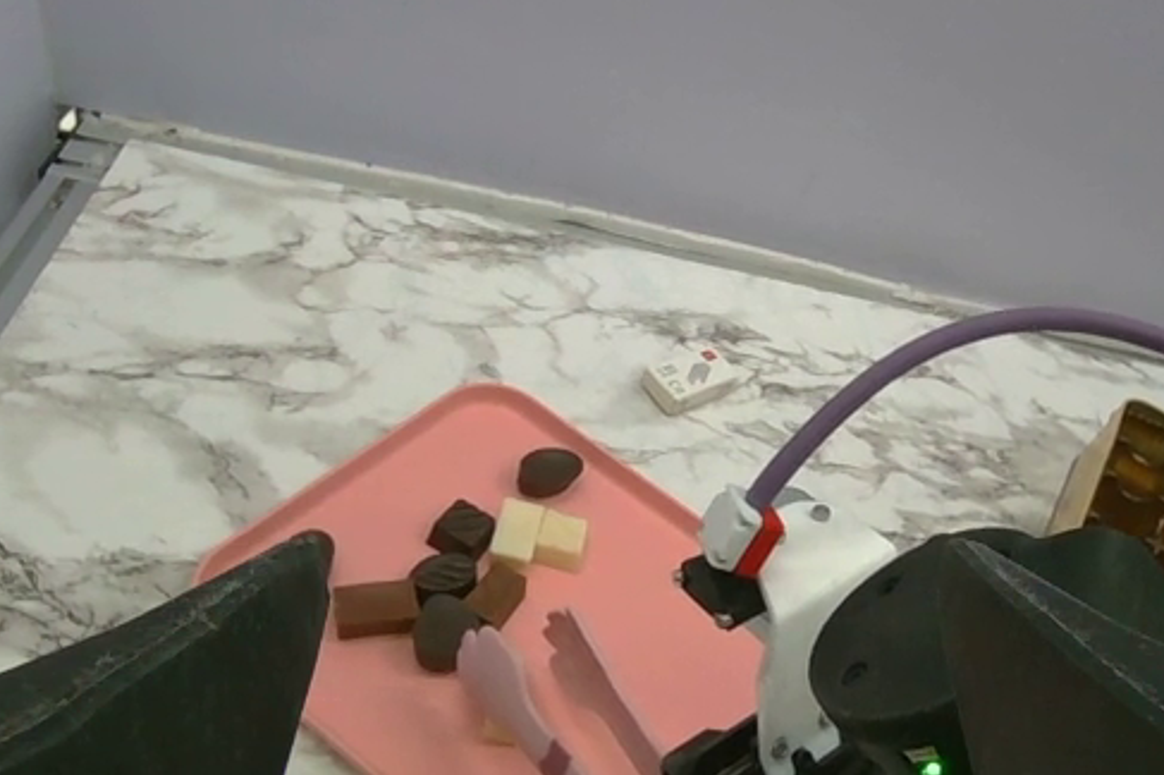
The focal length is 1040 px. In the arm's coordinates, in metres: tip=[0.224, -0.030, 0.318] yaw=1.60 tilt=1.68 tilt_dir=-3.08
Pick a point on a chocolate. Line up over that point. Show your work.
Chocolate: at (457, 565)
Going straight down, the gripper lands: below the picture
Error right in the picture ~ -0.018 m
Error up in the picture ~ 0.221 m
Picture right, in the arm's axes = (cos(yaw), sin(yaw)) = (cos(1.60), sin(1.60)) = (-0.029, 1.000)
Picture up, in the arm's axes = (-sin(yaw), cos(yaw)) = (-1.000, -0.029)
Move = error right * picture right + error up * picture up = -0.018 * (-0.029, 1.000) + 0.221 * (-1.000, -0.029) = (-0.220, -0.024) m
Target = tip + move = (0.224, -0.030) + (-0.220, -0.024) = (0.004, -0.054) m
Length of the move = sqrt((-0.220)**2 + (-0.024)**2) = 0.221 m
Already lined up (within 0.02 m)? 0.221 >= 0.02, so no
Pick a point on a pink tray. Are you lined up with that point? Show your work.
Pink tray: at (374, 505)
Going straight down, the gripper lands: below the picture
Error right in the picture ~ -0.063 m
Error up in the picture ~ 0.259 m
Picture right, in the arm's axes = (cos(yaw), sin(yaw)) = (cos(1.60), sin(1.60)) = (-0.029, 1.000)
Picture up, in the arm's axes = (-sin(yaw), cos(yaw)) = (-1.000, -0.029)
Move = error right * picture right + error up * picture up = -0.063 * (-0.029, 1.000) + 0.259 * (-1.000, -0.029) = (-0.257, -0.071) m
Target = tip + move = (0.224, -0.030) + (-0.257, -0.071) = (-0.033, -0.101) m
Length of the move = sqrt((-0.257)**2 + (-0.071)**2) = 0.267 m
Lined up (within 0.02 m)? 0.267 >= 0.02, so no
